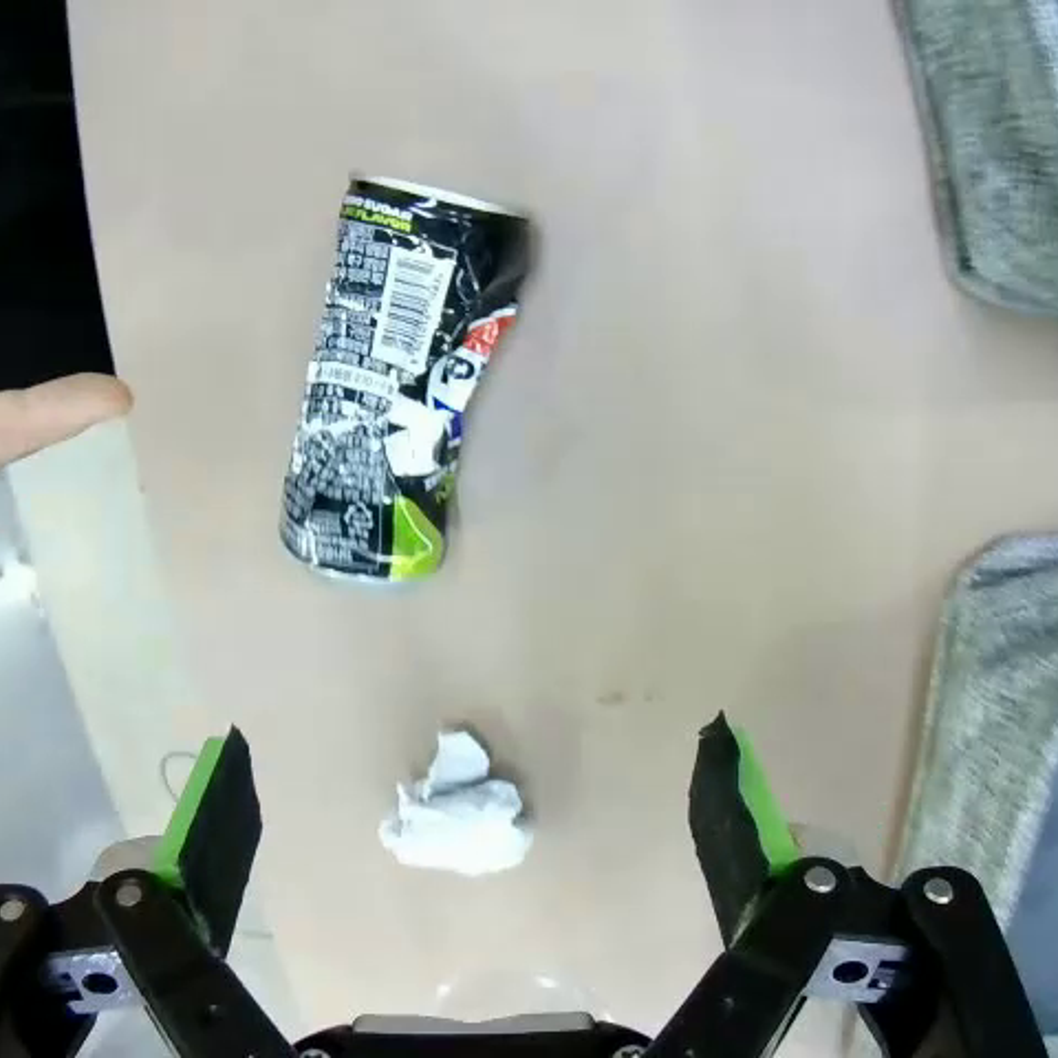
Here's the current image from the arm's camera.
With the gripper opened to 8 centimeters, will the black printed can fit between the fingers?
Yes
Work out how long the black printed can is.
10.6 centimeters
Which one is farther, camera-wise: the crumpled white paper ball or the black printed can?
The crumpled white paper ball
